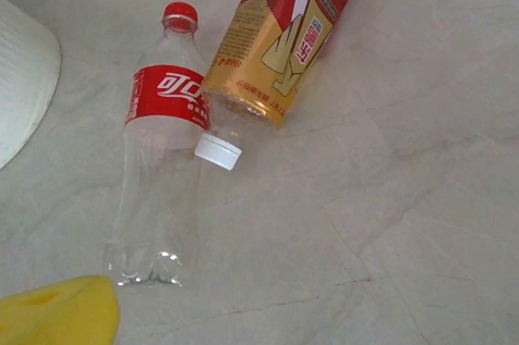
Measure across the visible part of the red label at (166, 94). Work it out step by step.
Real size ≈ 5.3 cm
Endpoints: (132, 92), (203, 98)
Size in pixels = √((203 − 132)² + (98 − 92)²) = 71 px
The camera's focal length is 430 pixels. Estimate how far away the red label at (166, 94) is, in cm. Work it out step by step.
Distance = focal length × real size ÷ size in pixels = 430 × 5.3 ÷ 71 = 32.1 cm
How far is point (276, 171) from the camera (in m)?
0.322
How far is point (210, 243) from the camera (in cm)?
32.2
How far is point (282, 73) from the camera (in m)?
0.299
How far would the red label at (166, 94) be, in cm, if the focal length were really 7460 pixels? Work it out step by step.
Distance = focal length × real size ÷ size in pixels = 7460 × 5.3 ÷ 71 = 556.9 cm
